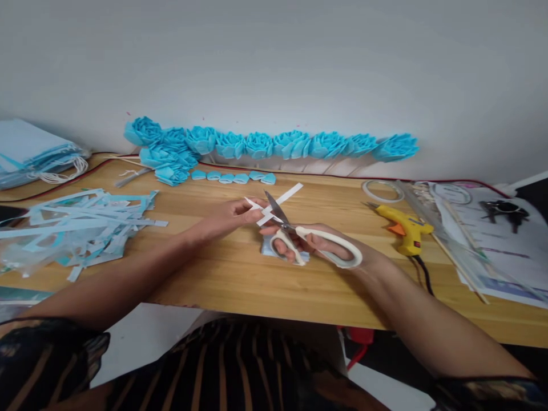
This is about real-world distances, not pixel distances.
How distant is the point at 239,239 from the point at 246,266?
0.063m

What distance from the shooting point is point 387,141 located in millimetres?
374

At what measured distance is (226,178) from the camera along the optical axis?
403 mm

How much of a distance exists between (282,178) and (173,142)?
26.5 centimetres

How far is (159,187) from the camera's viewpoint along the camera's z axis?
0.358 m

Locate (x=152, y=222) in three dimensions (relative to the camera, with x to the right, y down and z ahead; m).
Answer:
(-0.226, 0.042, 0.300)

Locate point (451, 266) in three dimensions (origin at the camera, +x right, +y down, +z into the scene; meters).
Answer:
(0.308, 0.143, 0.374)

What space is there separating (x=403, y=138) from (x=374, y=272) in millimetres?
322

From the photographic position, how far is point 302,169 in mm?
476

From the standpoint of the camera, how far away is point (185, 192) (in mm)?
362

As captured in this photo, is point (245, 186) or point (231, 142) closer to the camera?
point (231, 142)

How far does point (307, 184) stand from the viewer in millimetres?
453

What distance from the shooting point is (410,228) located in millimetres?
387

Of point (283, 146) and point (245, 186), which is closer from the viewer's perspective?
point (283, 146)

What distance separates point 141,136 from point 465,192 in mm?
707

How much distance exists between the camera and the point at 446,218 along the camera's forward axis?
432 millimetres

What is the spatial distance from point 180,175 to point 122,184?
0.423 ft

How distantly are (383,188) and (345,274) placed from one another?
29.8cm

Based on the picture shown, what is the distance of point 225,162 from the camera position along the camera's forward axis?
450 millimetres

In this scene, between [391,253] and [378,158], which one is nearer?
[391,253]

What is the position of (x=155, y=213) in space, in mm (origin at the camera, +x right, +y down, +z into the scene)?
(-230, 21, 314)
